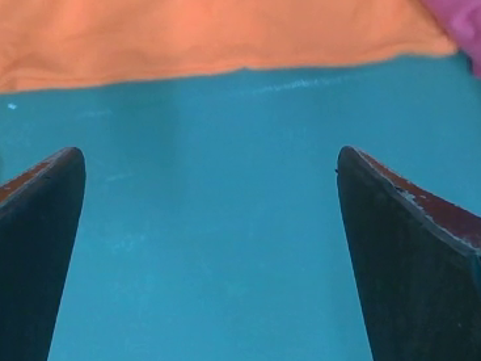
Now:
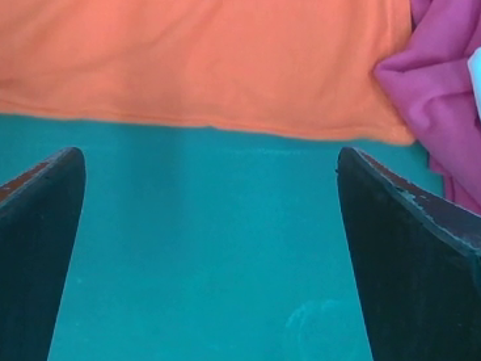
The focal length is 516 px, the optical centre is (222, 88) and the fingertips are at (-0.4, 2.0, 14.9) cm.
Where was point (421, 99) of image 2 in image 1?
[464, 8]
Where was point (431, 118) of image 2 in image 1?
[476, 27]
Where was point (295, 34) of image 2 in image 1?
out of view
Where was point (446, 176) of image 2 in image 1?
out of view
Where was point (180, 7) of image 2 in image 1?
out of view
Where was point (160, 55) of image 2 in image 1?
[181, 2]
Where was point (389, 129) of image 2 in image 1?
[431, 42]
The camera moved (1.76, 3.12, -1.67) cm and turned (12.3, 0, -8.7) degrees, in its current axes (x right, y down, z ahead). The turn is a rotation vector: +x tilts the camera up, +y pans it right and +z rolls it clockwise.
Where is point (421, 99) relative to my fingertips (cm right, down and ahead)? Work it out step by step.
Same point in image 1: (464, 8)
Lens distortion: small
Without the rotation = (464, 8) rotated by (-12.3, 0, 8.7) degrees = (464, 156)
Disparity in y = 156 - 99 = 57 px
Pixels from centre = 156 - 88 = 68 px
Depth = (focal length * move down - pixels from centre * move ahead) / disparity = (516 * 3.12 - 68 * (-1.67)) / 57 = (1609.92 - (-113.56)) / 57 = 1723.48 / 57 = 30.2 cm
Right of the camera = (x - centre x) * depth / focal length = (421 - 222) * 30.2 / 516 = 11.6 cm
Down from the camera = (y - centre y) * depth / focal length = (99 - 88) * 30.2 / 516 = 0.6 cm
Offset = (right, down, depth) - fingertips = (11.6, 0.6, 30.2) - (-0.4, 2.0, 14.9) = (12.0, -1.4, 15.3) cm
Between the fingers? no
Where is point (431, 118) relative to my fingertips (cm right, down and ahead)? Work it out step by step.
Same point in image 1: (476, 27)
Lens distortion: small
Without the rotation = (476, 27) rotated by (-12.3, 0, 8.7) degrees = (475, 177)
Disparity in y = 177 - 118 = 59 px
Pixels from centre = 177 - 88 = 89 px
Depth = (focal length * move down - pixels from centre * move ahead) / disparity = (516 * 3.12 - 89 * (-1.67)) / 59 = (1609.92 - (-148.63)) / 59 = 1758.55 / 59 = 29.8 cm
Right of the camera = (x - centre x) * depth / focal length = (431 - 222) * 29.8 / 516 = 12.1 cm
Down from the camera = (y - centre y) * depth / focal length = (118 - 88) * 29.8 / 516 = 1.7 cm
Offset = (right, down, depth) - fingertips = (12.1, 1.7, 29.8) - (-0.4, 2.0, 14.9) = (12.5, -0.3, 14.9) cm
Between the fingers? no
